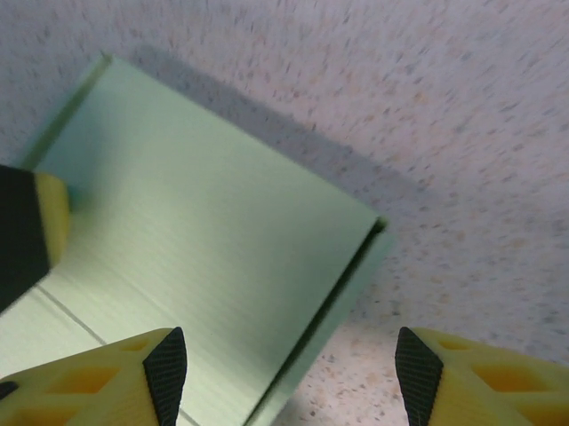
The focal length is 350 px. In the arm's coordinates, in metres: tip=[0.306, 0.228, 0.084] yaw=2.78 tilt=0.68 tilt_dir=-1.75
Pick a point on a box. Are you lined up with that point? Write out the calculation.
Box: at (204, 234)
Where the gripper would land, going straight down: (305, 329)
Error right in the picture ≈ -0.040 m
Error up in the picture ≈ 0.036 m
Picture right, in the arm's axes = (cos(yaw), sin(yaw)) = (cos(2.78), sin(2.78)) = (-0.935, 0.354)
Picture up, in the arm's axes = (-sin(yaw), cos(yaw)) = (-0.354, -0.935)
Move = error right × picture right + error up × picture up = -0.040 × (-0.935, 0.354) + 0.036 × (-0.354, -0.935) = (0.025, -0.048) m
New position = tip + move = (0.306, 0.228) + (0.025, -0.048) = (0.331, 0.180) m
Distance to move = √(0.025² + (-0.048)²) = 0.054 m
Lined up (within 0.02 m)? 0.054 ≥ 0.02, so no
